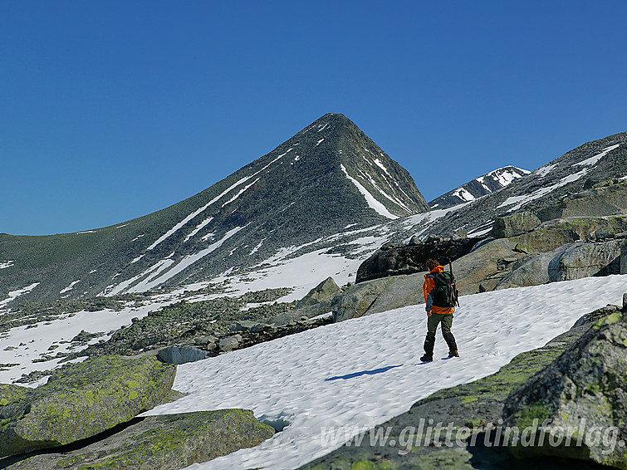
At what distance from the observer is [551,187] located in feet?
165

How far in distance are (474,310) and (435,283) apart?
219 inches

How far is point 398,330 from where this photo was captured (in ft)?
47.6

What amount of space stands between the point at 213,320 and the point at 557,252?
21.3m

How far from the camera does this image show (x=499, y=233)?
2181 centimetres

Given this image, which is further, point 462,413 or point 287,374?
point 287,374

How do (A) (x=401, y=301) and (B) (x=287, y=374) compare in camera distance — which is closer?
(B) (x=287, y=374)

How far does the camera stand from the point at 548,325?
1106 cm

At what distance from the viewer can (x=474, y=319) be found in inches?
531

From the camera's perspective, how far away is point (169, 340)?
84.8ft

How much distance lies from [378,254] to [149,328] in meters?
17.5

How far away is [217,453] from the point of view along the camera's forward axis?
23.3 feet

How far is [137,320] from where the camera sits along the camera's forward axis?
113 ft

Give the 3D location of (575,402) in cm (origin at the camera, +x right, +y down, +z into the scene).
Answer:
(221, 141, 364)

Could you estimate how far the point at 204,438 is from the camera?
716 centimetres

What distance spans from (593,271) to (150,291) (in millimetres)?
47307

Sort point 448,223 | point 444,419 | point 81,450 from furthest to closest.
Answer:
point 448,223 > point 81,450 > point 444,419

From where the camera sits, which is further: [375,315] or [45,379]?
[45,379]

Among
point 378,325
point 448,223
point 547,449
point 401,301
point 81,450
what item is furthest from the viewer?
point 448,223

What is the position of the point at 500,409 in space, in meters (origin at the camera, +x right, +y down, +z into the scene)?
(2.20, 2.05, 5.10)

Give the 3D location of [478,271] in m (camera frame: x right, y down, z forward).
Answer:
(7.42, 1.66, 19.49)

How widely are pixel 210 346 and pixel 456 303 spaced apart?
13811 millimetres

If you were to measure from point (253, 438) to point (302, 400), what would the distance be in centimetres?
172
